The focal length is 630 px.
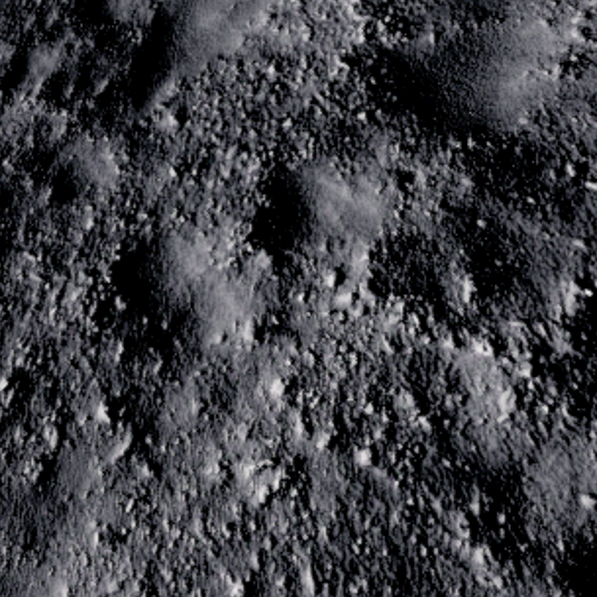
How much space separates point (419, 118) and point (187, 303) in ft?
5.86

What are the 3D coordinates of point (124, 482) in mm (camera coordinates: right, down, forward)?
(-923, 936, 3354)

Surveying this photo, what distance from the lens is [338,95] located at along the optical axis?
4.21m

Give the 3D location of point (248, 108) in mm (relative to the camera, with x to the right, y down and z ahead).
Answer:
(-368, -1400, 4474)

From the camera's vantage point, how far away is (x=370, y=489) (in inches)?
116

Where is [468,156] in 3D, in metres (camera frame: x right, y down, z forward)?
(0.91, -0.81, 3.64)

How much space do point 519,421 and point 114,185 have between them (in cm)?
310

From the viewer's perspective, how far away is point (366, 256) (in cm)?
354

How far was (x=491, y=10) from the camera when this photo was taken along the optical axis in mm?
4097

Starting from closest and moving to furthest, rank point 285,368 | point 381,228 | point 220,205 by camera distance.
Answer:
point 285,368, point 381,228, point 220,205

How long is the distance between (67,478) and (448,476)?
6.44 ft

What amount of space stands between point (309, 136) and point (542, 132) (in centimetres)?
134

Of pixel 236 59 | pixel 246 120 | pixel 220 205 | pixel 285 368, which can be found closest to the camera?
pixel 285 368

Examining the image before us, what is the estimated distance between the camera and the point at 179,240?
406 centimetres

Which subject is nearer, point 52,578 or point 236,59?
point 52,578

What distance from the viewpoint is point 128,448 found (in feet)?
11.3

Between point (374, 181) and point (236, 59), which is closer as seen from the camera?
point (374, 181)

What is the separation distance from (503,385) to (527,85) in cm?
180

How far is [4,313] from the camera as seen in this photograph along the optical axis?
4285mm

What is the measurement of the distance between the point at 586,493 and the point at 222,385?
1624 mm

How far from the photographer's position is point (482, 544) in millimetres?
2732

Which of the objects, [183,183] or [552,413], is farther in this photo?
[183,183]

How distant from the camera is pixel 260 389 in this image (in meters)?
3.36
